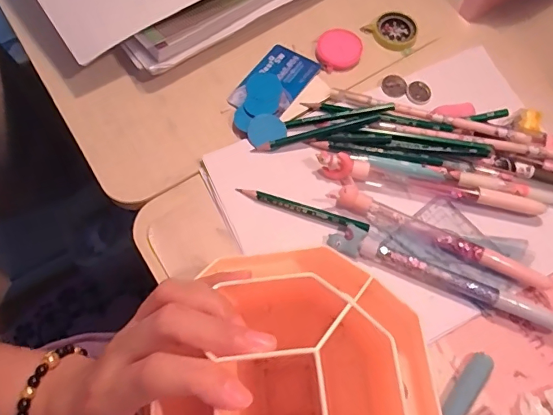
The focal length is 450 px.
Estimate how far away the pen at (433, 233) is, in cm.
36.1
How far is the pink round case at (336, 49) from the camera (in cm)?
44.8
